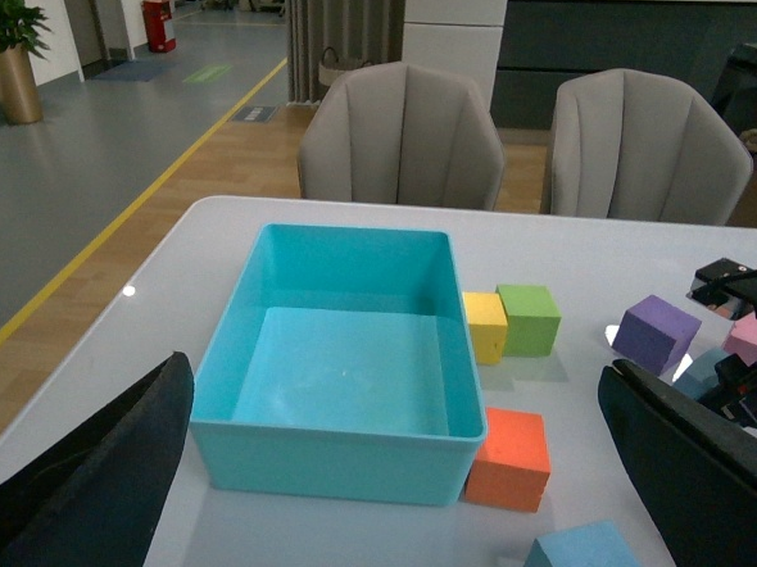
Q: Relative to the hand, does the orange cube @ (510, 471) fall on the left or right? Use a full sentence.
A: With the gripper as reference, the orange cube @ (510, 471) sits to the right.
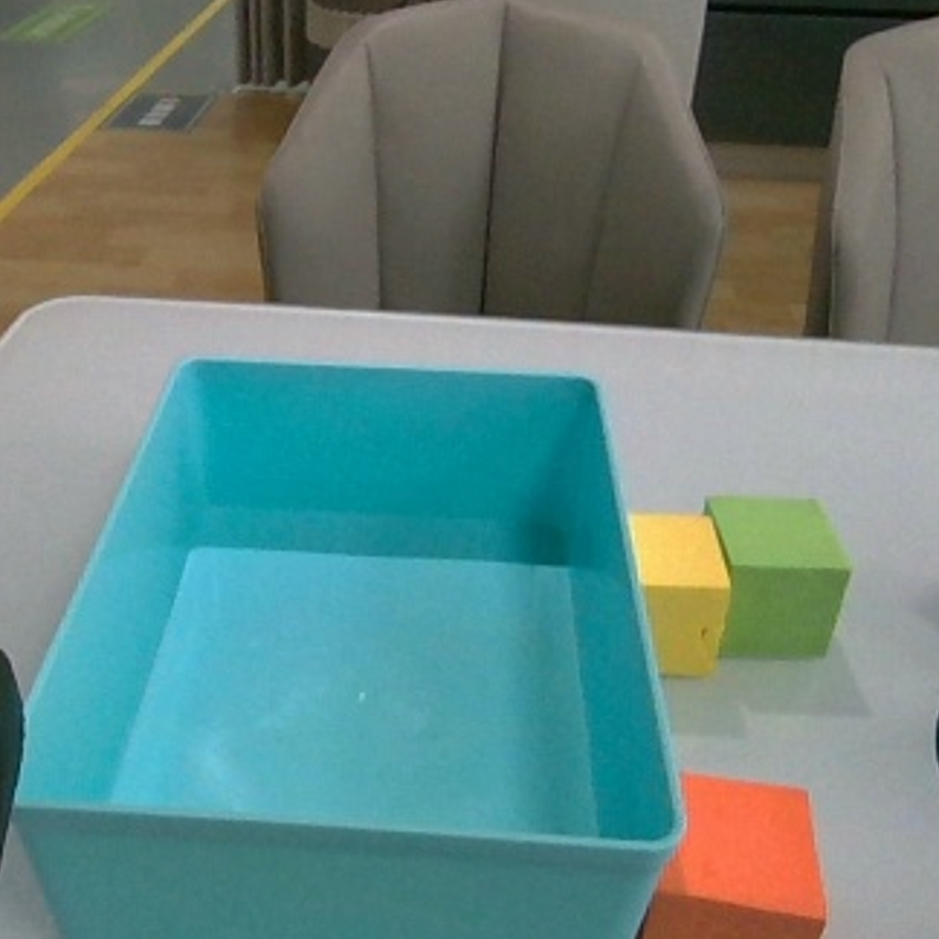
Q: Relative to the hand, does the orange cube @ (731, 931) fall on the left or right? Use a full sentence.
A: With the gripper as reference, the orange cube @ (731, 931) sits to the right.
